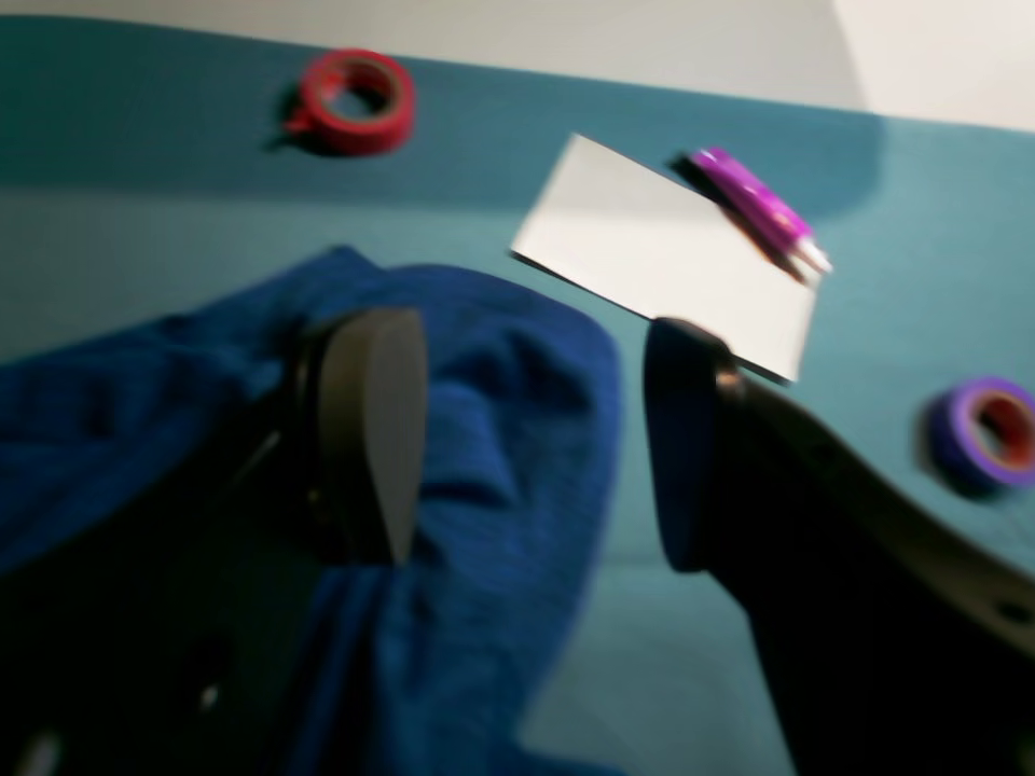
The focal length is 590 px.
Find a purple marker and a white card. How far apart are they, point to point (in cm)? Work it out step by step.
Purple marker: at (755, 208), depth ≈ 27.3 cm
White card: at (663, 271), depth ≈ 26.2 cm
Difference across the image ≈ 5.5 cm
Depth difference = 27.3 − 26.2 = 1.1 cm
Distance = √(difference across the image² + depth difference²) = √(5.5² + 1.1²) = 5.6 cm
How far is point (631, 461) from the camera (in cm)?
23.1
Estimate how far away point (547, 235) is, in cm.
25.7
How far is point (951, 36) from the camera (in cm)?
35.5
